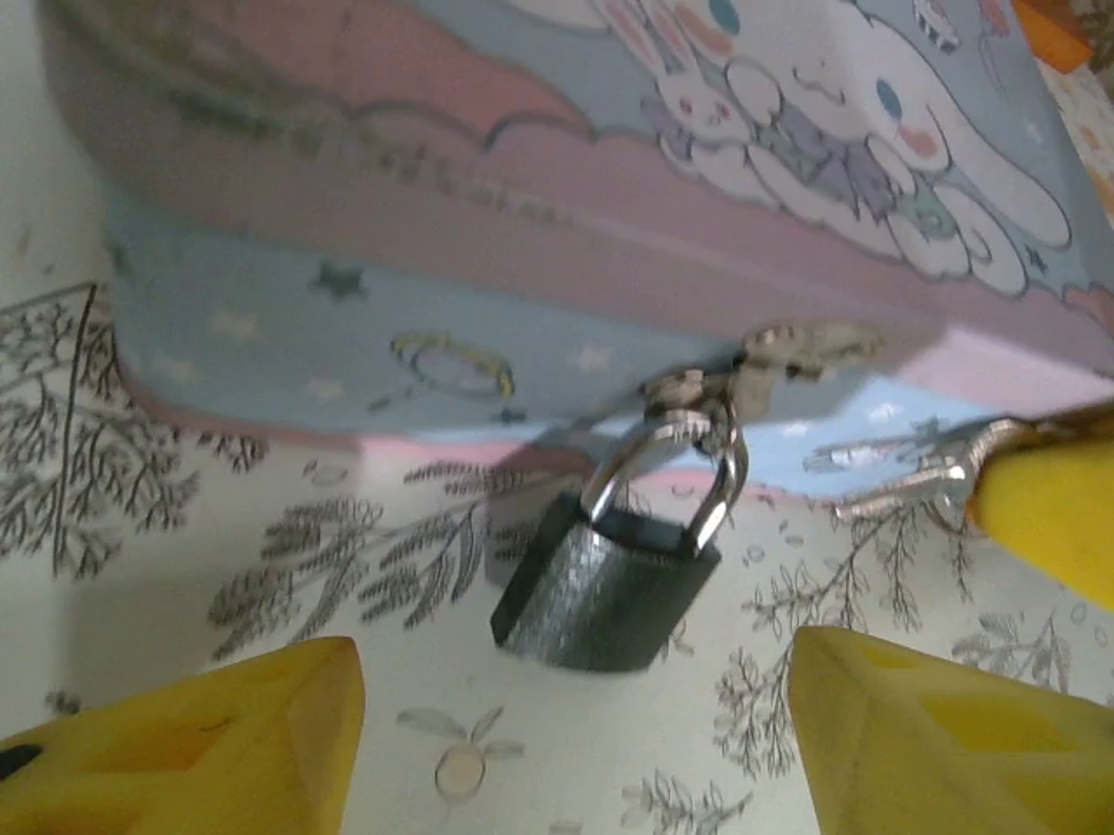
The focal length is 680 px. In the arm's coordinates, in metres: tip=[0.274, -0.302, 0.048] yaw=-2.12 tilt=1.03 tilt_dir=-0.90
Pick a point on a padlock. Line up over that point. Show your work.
Padlock: at (610, 578)
Spot straight below the gripper: (489, 689)
Error right in the image ≈ 0.010 m
Error up in the image ≈ 0.016 m
Image right, in the arm's axes = (cos(yaw), sin(yaw)) = (cos(-2.12), sin(-2.12)) = (-0.522, -0.853)
Image up, in the arm's axes = (-sin(yaw), cos(yaw)) = (0.853, -0.522)
Move = error right × image right + error up × image up = 0.010 × (-0.522, -0.853) + 0.016 × (0.853, -0.522) = (0.008, -0.017) m
Target = tip + move = (0.274, -0.302) + (0.008, -0.017) = (0.282, -0.319) m
Length of the move = √(0.008² + (-0.017)²) = 0.019 m
Lined up already (within 0.02 m)? 0.019 < 0.02, so yes
